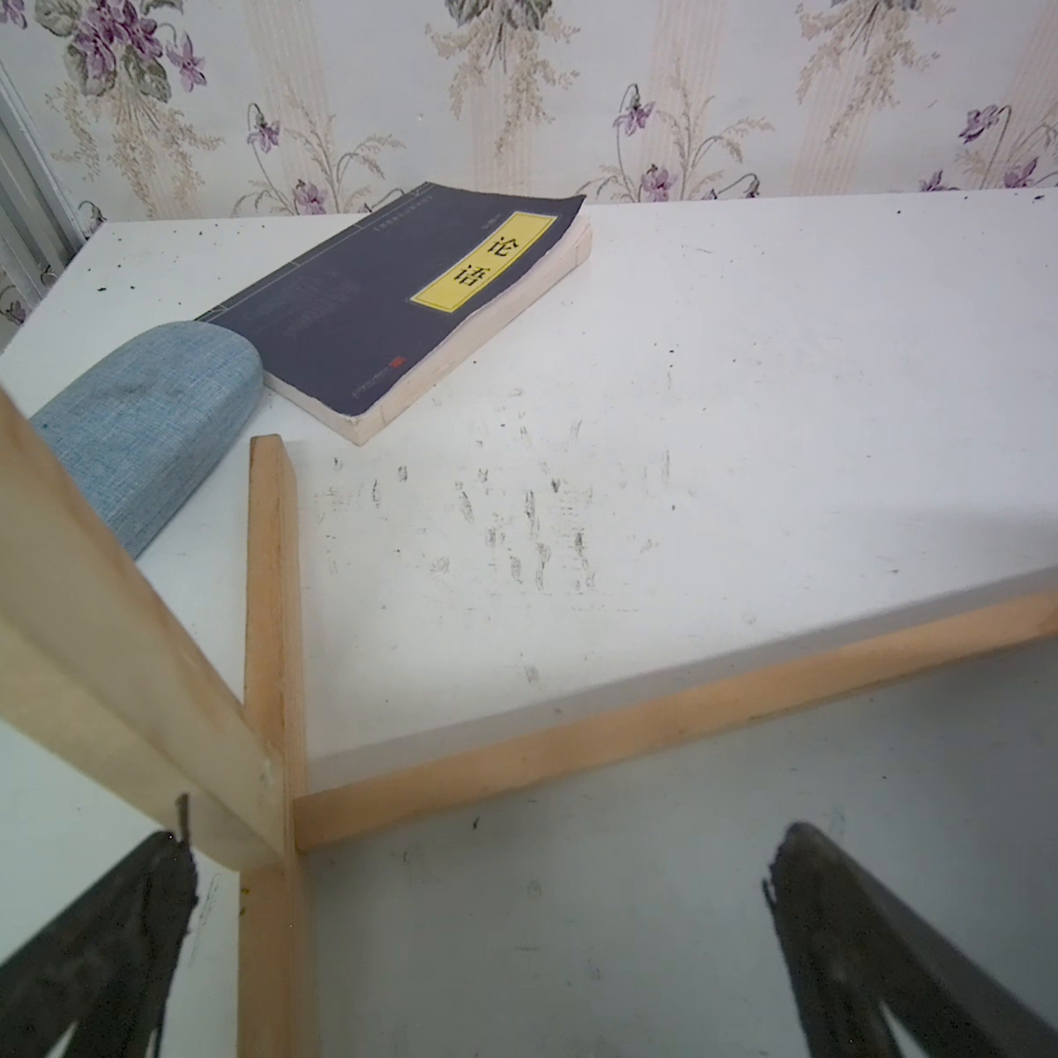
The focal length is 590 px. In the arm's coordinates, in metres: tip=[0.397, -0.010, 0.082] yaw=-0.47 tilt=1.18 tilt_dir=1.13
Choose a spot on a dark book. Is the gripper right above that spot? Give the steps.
Dark book: pixel (407, 301)
Where the gripper would land: (504, 934)
Error right in the image ≈ -0.042 m
Error up in the image ≈ 0.255 m
Image right, in the arm's axes = (cos(yaw), sin(yaw)) = (cos(-0.47), sin(-0.47)) = (0.892, -0.453)
Image up, in the arm's axes = (-sin(yaw), cos(yaw)) = (0.453, 0.892)
Move = error right × image right + error up × image up = -0.042 × (0.892, -0.453) + 0.255 × (0.453, 0.892) = (0.078, 0.246) m
New position = tip + move = (0.397, -0.010) + (0.078, 0.246) = (0.475, 0.236) m
Length of the move = √(0.078² + 0.246²) = 0.258 m
Lined up (within 0.02 m)? 0.258 ≥ 0.02, so no
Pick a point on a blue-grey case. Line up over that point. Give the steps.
Blue-grey case: pixel (148, 423)
Where the gripper would land: (504, 934)
Error right in the image ≈ -0.136 m
Error up in the image ≈ 0.157 m
Image right, in the arm's axes = (cos(yaw), sin(yaw)) = (cos(-0.47), sin(-0.47)) = (0.892, -0.453)
Image up, in the arm's axes = (-sin(yaw), cos(yaw)) = (0.453, 0.892)
Move = error right × image right + error up × image up = -0.136 × (0.892, -0.453) + 0.157 × (0.453, 0.892) = (-0.050, 0.202) m
New position = tip + move = (0.397, -0.010) + (-0.050, 0.202) = (0.347, 0.192) m
Length of the move = √((-0.050)² + 0.202²) = 0.208 m
Already lined up (within 0.02 m)? 0.208 ≥ 0.02, so no
